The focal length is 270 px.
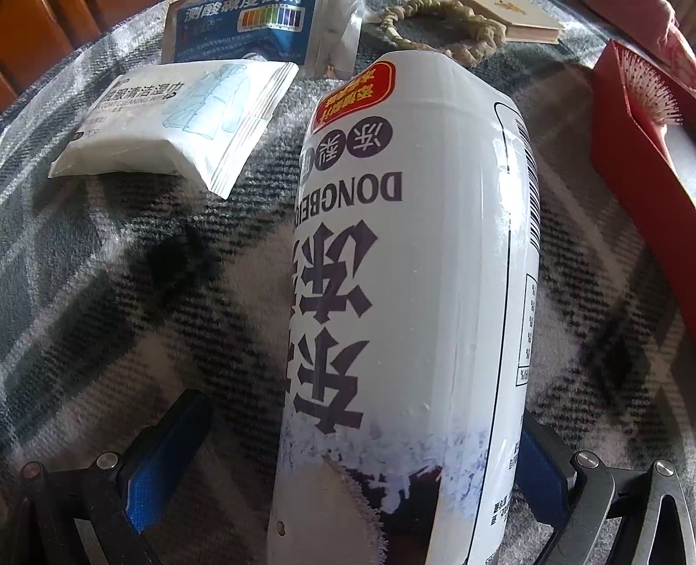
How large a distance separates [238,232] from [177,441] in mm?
104

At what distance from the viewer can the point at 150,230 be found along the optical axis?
0.490 feet

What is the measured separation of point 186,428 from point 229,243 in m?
0.094

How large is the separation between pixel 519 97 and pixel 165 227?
0.856 feet

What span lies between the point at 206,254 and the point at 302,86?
133mm

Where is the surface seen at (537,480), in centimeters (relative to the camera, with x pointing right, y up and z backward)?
(5.5, -5.5, -6.3)

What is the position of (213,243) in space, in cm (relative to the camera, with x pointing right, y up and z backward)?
(-6.7, 2.2, -14.6)

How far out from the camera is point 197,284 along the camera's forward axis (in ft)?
0.460

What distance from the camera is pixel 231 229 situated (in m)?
0.148

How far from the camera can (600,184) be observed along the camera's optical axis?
0.155 m

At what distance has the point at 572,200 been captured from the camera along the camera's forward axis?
0.151 m

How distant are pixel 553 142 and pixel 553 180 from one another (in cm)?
3.9

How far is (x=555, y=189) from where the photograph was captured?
0.501 feet

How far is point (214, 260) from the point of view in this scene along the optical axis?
0.144 m

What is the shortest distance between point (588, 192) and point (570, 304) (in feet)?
0.282

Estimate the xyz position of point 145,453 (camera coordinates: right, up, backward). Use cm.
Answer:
(-5.2, -4.4, -6.1)

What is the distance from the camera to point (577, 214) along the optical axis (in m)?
0.148

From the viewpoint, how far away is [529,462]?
0.223 feet
